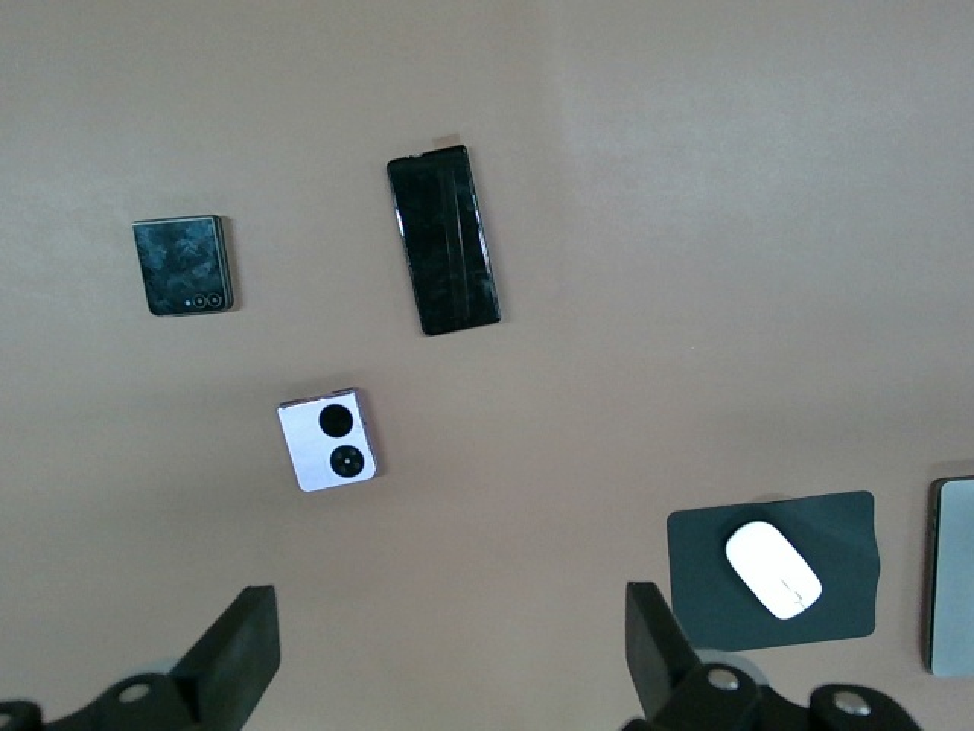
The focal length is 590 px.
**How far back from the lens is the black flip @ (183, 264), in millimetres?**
Somewhere near 516mm.

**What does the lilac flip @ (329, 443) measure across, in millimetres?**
Approximately 75mm.

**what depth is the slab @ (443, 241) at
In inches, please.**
Roughly 20.3in from the viewpoint.

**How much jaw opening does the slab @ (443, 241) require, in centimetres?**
Just about 7.1cm.

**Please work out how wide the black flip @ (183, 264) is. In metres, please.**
I'd estimate 0.076m.

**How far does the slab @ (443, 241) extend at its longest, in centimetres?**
15.6cm.

